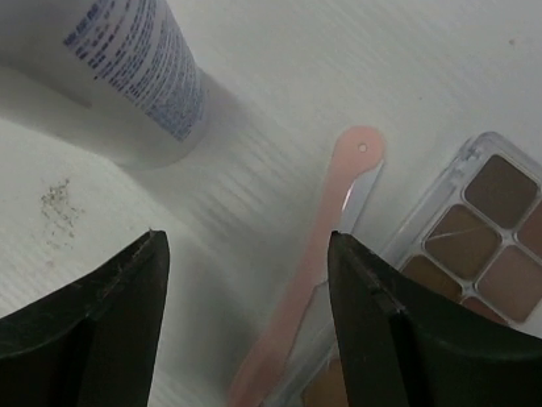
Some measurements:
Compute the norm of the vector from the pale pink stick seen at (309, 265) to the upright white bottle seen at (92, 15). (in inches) 4.7 inches
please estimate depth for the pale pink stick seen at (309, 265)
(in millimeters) 173 millimeters
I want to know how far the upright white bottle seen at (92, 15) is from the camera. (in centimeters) 6.8 centimeters
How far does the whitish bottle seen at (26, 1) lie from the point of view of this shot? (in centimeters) 5.6 centimeters
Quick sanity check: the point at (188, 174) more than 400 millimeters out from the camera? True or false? False
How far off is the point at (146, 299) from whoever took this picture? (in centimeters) 12.1 centimeters
